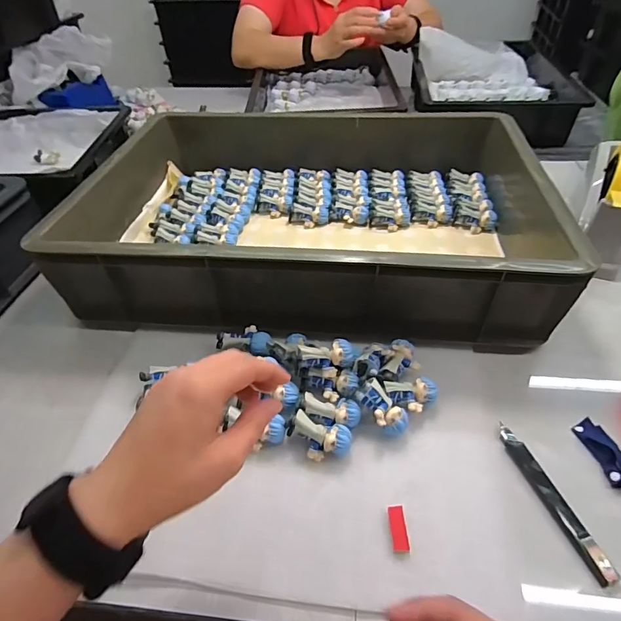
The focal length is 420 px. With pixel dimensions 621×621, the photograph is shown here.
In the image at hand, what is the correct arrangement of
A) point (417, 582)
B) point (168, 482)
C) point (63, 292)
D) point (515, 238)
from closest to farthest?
point (168, 482)
point (417, 582)
point (63, 292)
point (515, 238)

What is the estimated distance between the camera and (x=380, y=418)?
38.9cm

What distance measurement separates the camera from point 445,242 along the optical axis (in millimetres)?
629

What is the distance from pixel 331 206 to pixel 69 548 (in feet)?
1.87

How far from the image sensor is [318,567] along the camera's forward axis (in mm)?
332

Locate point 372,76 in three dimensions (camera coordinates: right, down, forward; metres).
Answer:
(0.158, -0.597, 1.077)

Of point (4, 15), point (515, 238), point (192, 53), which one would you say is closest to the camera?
point (515, 238)

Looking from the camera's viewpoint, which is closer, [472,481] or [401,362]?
[472,481]

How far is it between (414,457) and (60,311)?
47.6 cm

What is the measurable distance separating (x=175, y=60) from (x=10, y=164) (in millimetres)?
1454

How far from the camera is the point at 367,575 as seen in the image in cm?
32.6

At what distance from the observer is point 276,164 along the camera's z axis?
0.78 meters

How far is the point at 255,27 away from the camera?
38.66 inches

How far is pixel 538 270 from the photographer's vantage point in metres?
0.40

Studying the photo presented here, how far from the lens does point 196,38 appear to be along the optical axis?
1988 millimetres

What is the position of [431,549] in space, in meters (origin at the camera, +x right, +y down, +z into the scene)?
(0.097, 0.193, 0.340)

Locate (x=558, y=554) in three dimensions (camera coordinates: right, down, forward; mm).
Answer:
(198, 195, 336)

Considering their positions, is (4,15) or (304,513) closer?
(304,513)

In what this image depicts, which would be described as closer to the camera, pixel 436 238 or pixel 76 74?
pixel 436 238

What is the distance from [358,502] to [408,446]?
0.07m

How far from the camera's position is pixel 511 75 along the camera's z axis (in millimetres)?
1002

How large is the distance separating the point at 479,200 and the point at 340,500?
1.666 ft

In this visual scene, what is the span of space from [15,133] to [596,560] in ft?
3.68
